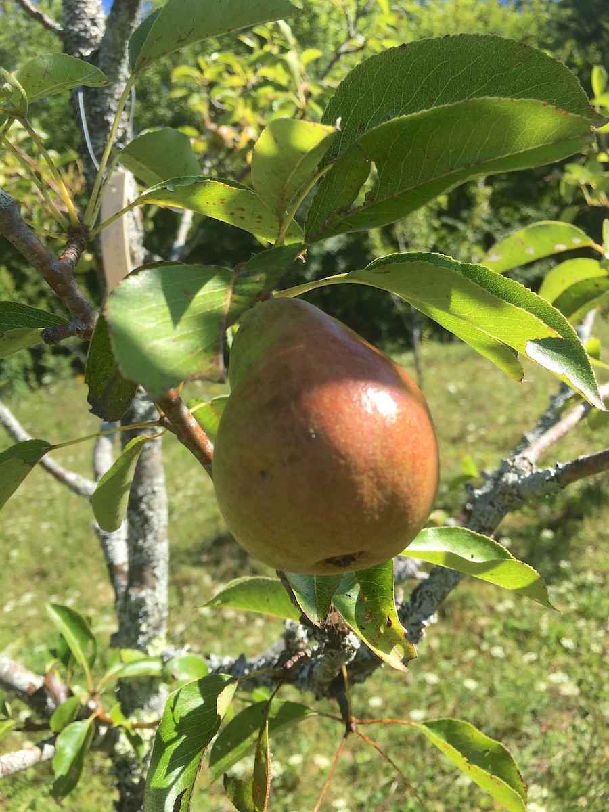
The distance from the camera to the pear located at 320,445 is 25.1 cm.
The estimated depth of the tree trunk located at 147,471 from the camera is 62.2 cm.
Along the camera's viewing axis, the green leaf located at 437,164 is 27.1 cm out.
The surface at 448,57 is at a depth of 27.1 cm.
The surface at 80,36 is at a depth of 59.1 cm.
